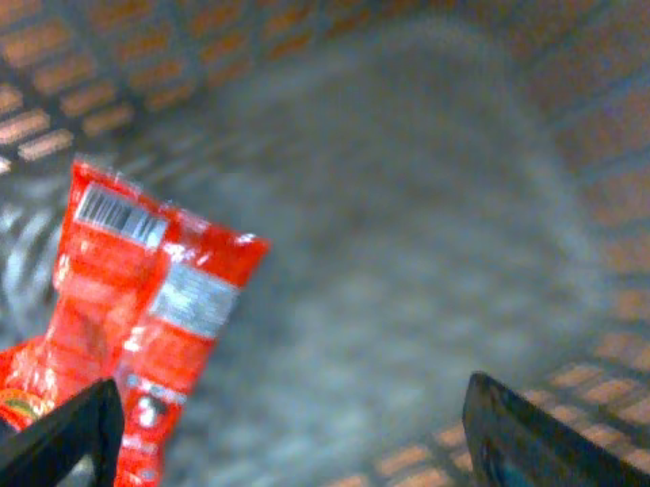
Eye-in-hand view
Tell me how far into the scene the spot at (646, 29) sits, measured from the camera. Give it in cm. approximately 20.0cm
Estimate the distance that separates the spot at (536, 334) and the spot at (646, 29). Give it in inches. approximately 6.8in
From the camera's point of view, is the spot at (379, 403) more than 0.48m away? no
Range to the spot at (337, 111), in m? approximately 0.283m
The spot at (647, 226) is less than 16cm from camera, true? no
